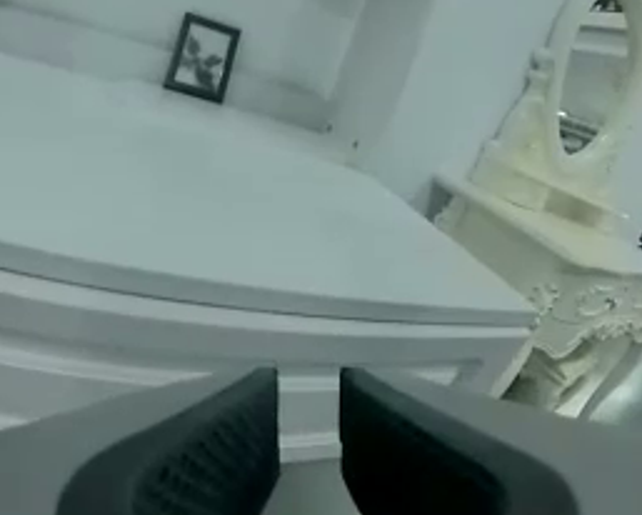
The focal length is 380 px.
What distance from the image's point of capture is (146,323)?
19.3cm

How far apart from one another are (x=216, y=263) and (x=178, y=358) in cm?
6.0

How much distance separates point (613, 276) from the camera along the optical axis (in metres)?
0.75

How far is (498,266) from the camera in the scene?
83.9 cm

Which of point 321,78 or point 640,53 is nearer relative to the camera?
point 321,78

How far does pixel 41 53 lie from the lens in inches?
20.81

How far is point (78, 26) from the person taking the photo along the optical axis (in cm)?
53.4

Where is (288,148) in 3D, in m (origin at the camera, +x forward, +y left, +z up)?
(0.581, 0.052, 0.172)

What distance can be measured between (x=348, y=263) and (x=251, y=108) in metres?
0.55

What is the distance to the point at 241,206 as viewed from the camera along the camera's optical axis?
317 millimetres

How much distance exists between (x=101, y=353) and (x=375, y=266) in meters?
0.20

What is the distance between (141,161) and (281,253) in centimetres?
17.1

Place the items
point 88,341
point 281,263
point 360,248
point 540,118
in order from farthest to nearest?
point 540,118 > point 360,248 > point 281,263 > point 88,341

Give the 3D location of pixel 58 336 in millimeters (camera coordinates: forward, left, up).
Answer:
(181, 139, -47)

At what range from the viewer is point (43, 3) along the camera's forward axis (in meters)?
0.49

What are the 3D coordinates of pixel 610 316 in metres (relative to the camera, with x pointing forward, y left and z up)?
(0.890, -0.771, -0.184)

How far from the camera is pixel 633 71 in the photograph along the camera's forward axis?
1.07m

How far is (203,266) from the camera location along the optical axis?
0.707 ft

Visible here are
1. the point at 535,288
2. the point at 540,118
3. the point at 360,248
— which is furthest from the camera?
the point at 540,118

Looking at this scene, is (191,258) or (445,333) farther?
(445,333)

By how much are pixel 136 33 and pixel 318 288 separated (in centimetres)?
65.2

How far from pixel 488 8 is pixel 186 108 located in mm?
795
